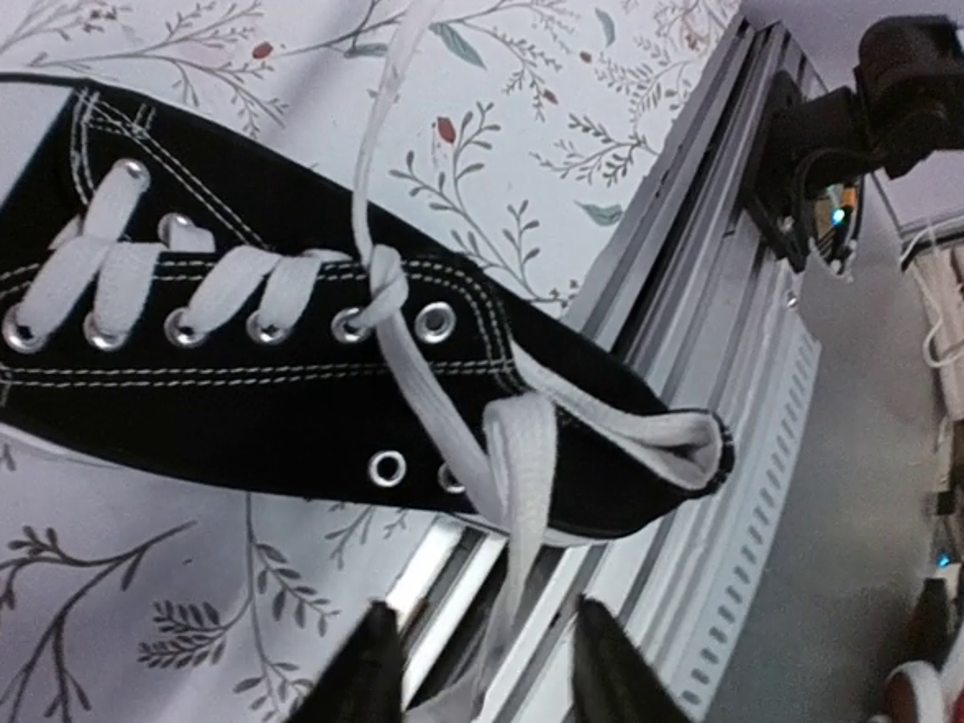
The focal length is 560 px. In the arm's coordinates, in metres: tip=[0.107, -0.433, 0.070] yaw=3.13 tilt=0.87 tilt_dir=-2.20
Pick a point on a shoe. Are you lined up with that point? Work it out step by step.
Shoe: at (171, 317)
Going straight down, the gripper lands at: (359, 569)
Error right in the image ≈ -0.056 m
Error up in the image ≈ 0.055 m
Image right, in the arm's axes = (cos(yaw), sin(yaw)) = (cos(3.13), sin(3.13)) = (-1.000, 0.012)
Image up, in the arm's axes = (-sin(yaw), cos(yaw)) = (-0.012, -1.000)
Move = error right × image right + error up × image up = -0.056 × (-1.000, 0.012) + 0.055 × (-0.012, -1.000) = (0.055, -0.056) m
Goal = tip + move = (0.107, -0.433) + (0.055, -0.056) = (0.162, -0.489) m
Length of the move = √(0.055² + (-0.056)²) = 0.078 m
Lined up (within 0.02 m)? 0.078 ≥ 0.02, so no
